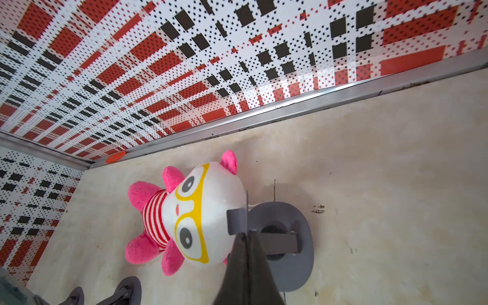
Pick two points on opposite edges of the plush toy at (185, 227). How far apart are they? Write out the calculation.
True size ≈ 12.5 cm
Endpoints: (170, 166), (195, 265)
Apparent size = √((195 - 170)² + (265 - 166)²) = 102 px
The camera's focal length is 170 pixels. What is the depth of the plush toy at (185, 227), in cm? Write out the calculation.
Distance = focal length · true size / apparent size = 170 · 12.5 / 102 = 20.8 cm
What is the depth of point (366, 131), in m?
0.220
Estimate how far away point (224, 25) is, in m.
0.244
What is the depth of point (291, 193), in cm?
23.2
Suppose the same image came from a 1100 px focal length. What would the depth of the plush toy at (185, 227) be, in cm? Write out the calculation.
Distance = focal length · true size / apparent size = 1100 · 12.5 / 102 = 134.8 cm
